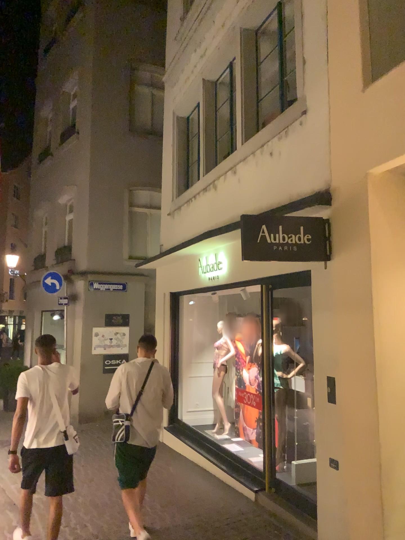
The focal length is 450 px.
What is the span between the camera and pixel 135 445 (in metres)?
3.83

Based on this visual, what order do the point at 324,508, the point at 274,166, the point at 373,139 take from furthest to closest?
the point at 274,166, the point at 324,508, the point at 373,139

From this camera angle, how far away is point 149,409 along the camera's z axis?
3.83 metres

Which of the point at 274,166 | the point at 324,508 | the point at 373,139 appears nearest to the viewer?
the point at 373,139

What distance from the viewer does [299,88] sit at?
4172 millimetres

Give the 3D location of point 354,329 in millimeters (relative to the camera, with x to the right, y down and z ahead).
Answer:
(1134, 482, 3340)

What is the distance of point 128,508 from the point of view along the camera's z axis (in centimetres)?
359

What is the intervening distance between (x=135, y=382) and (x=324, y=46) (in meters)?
3.36

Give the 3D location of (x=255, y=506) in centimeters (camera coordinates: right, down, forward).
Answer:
(54, 243, 451)

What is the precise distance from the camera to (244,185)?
486 centimetres

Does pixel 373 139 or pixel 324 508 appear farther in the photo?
pixel 324 508

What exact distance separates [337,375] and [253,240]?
1260mm

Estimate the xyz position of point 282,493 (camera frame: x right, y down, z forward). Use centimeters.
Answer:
(83, 236, 463)

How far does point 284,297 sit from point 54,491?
2.90 m

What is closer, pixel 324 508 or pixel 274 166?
pixel 324 508

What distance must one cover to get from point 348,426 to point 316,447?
1.40ft

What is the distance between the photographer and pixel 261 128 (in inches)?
188

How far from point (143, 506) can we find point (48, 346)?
1998 millimetres

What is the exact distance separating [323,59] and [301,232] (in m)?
1.58

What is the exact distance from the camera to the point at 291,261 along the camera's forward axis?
3.69 m

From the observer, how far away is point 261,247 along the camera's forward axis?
11.9 ft

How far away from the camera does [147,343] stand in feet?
13.2

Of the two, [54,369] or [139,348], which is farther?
[139,348]
